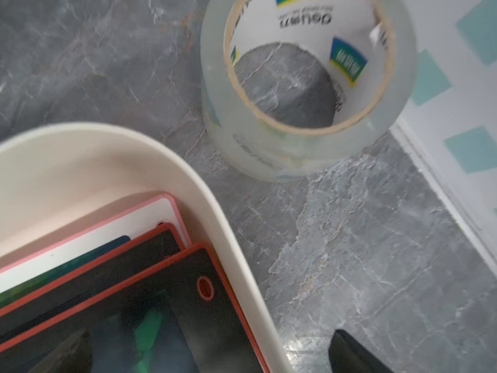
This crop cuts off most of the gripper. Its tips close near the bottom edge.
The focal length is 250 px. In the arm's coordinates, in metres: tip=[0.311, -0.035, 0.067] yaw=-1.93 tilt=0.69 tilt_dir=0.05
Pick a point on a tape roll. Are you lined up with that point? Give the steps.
Tape roll: pixel (352, 28)
Where the gripper would land if lowered straight down: (244, 315)
Error right in the image: about 0.066 m
Error up in the image: about 0.149 m
Image right, in the arm's axes = (cos(yaw), sin(yaw)) = (cos(-1.93), sin(-1.93)) = (-0.352, -0.936)
Image up, in the arm's axes = (-sin(yaw), cos(yaw)) = (0.936, -0.352)
Move = error right * image right + error up * image up = 0.066 * (-0.352, -0.936) + 0.149 * (0.936, -0.352) = (0.116, -0.114) m
Goal = tip + move = (0.311, -0.035) + (0.116, -0.114) = (0.427, -0.149) m
Length of the move = sqrt(0.116^2 + (-0.114)^2) = 0.163 m
Lined up (within 0.02 m)? 0.163 >= 0.02, so no
